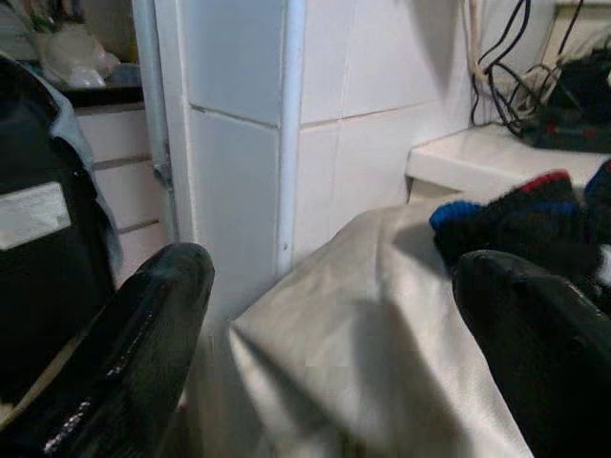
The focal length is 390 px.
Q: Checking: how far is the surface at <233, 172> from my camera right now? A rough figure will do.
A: 35 cm.
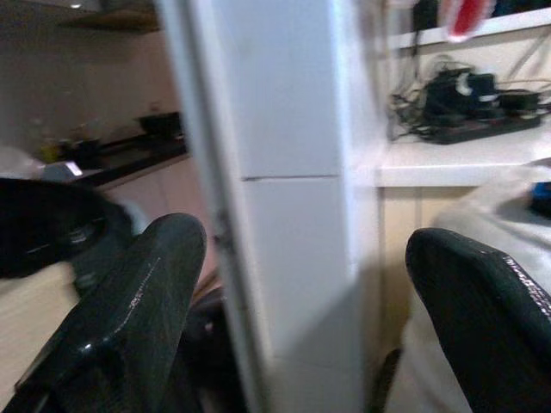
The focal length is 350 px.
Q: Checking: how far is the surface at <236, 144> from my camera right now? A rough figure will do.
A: 40 cm.
